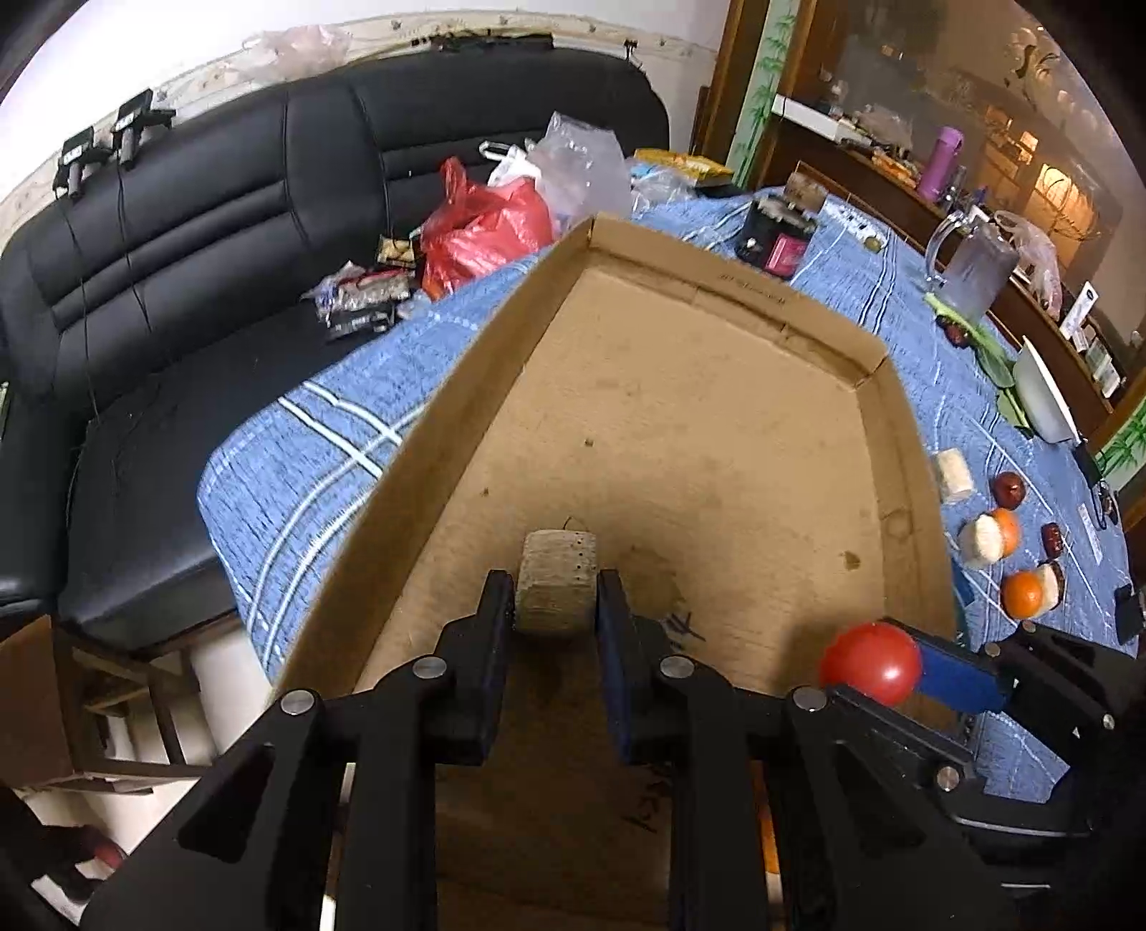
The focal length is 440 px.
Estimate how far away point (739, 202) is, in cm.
35.5
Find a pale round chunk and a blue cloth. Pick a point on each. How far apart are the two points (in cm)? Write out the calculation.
Pale round chunk: at (557, 573), depth ≈ 10.7 cm
Blue cloth: at (301, 459), depth ≈ 15.1 cm
Offset in the image plane ≈ 10.2 cm
Depth offset = 15.1 - 10.7 = 4.4 cm
Total distance = √(offset in the image plane² + depth offset²) = √(10.2² + 4.4²) = 11.1 cm
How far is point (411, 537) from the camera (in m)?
0.129
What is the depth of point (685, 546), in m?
0.150
